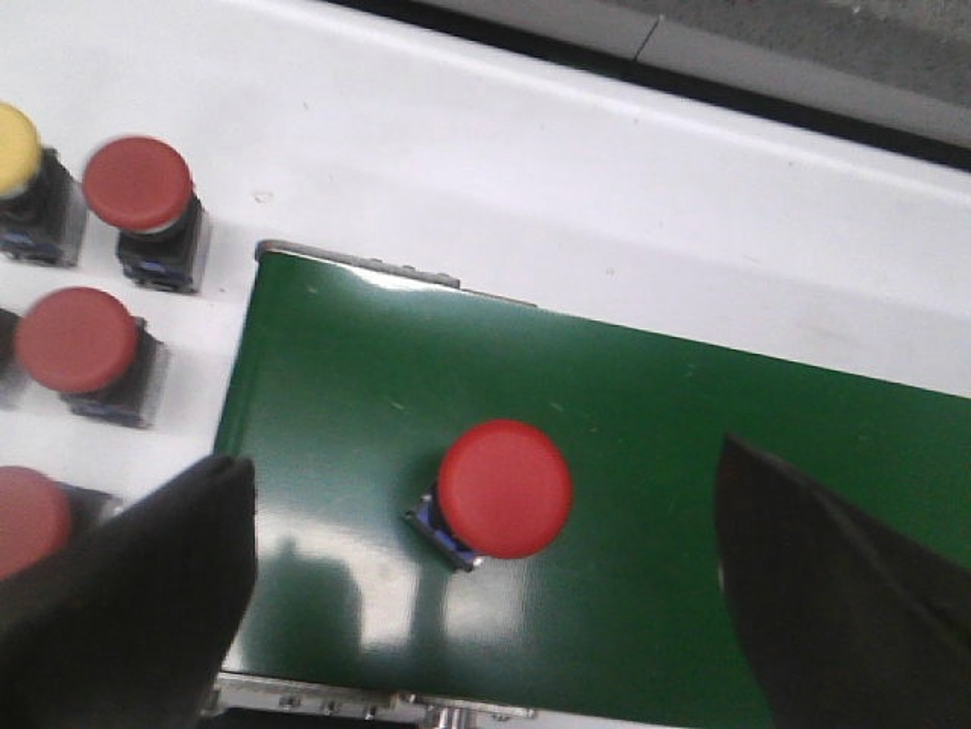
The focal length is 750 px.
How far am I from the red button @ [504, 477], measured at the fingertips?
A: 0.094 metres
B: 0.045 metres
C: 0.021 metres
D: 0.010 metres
A
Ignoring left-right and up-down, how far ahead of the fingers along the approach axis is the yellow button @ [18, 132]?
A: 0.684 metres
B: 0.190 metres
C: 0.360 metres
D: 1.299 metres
B
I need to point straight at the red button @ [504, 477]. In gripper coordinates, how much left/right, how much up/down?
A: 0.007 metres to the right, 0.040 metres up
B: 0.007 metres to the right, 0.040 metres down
B
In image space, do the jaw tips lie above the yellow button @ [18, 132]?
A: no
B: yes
A
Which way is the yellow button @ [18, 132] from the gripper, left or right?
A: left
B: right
A
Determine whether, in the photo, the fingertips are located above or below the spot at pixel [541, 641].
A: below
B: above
B
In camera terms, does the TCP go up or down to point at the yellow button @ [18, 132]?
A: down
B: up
B
